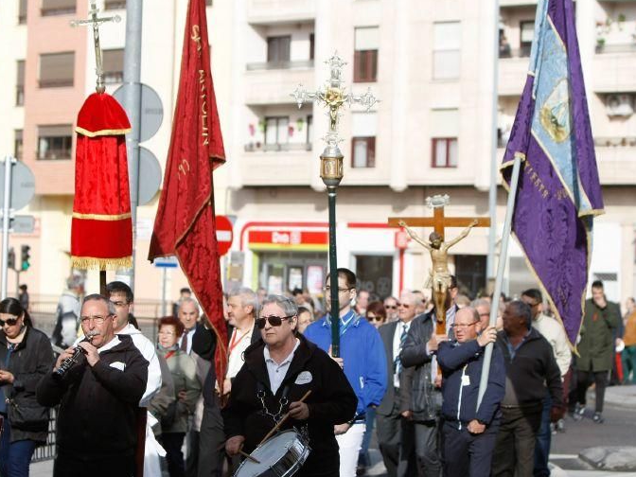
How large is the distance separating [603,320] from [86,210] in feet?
40.0

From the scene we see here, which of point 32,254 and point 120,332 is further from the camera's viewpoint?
point 32,254

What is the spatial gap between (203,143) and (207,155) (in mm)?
107

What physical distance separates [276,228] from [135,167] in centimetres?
3357

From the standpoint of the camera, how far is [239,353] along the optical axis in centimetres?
1047

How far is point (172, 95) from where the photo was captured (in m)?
48.4

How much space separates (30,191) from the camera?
18.7 m

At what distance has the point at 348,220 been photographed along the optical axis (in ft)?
149

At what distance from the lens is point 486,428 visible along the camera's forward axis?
35.3 ft

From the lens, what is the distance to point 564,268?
1217 cm

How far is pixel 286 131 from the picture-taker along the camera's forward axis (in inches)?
1833

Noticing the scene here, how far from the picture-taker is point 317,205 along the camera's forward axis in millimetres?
46169

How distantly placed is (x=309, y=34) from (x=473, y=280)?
32.8 feet

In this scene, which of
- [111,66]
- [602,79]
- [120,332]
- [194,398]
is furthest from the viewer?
[111,66]

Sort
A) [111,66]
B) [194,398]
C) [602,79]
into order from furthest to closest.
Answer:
1. [111,66]
2. [602,79]
3. [194,398]

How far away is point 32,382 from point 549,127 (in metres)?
4.94

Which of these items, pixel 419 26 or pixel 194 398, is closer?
pixel 194 398

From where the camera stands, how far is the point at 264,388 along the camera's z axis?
7662mm

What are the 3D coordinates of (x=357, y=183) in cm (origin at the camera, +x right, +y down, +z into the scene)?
(124, -175, 4473)

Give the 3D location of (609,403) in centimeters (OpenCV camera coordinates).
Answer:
(513, 291, 2508)

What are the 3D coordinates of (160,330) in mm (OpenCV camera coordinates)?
(-1368, 801, 12244)

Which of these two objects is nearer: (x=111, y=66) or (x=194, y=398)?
(x=194, y=398)

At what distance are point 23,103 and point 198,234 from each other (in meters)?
43.0
